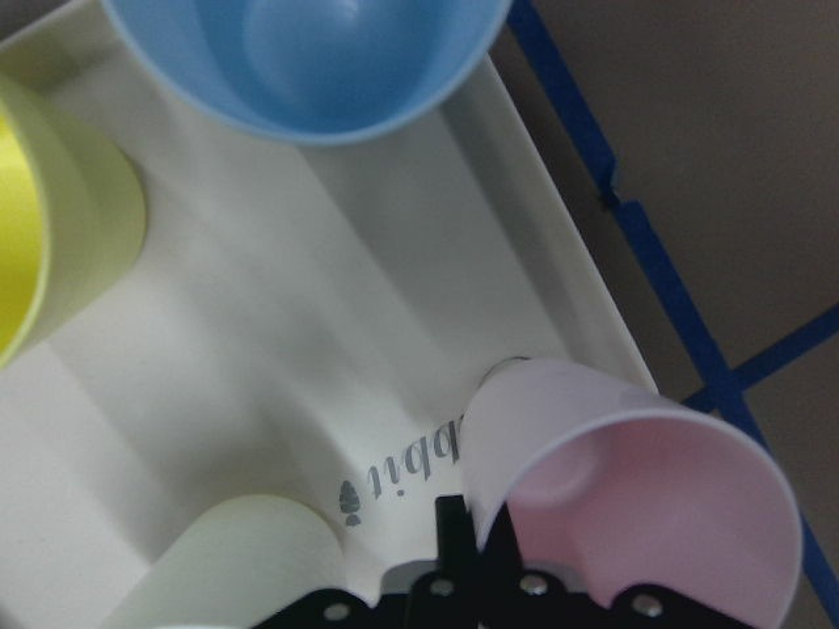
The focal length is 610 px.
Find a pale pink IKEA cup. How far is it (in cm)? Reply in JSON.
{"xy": [627, 488], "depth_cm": 20.0}
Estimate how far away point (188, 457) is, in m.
0.207
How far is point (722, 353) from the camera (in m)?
0.221
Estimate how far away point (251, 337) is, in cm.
20.2
